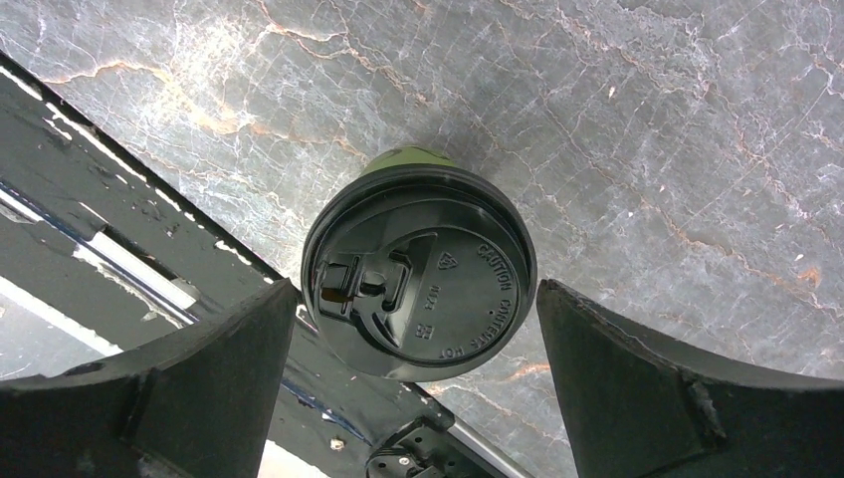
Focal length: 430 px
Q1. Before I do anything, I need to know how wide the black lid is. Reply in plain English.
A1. A gripper closing on the black lid needs an opening of about 9 centimeters.

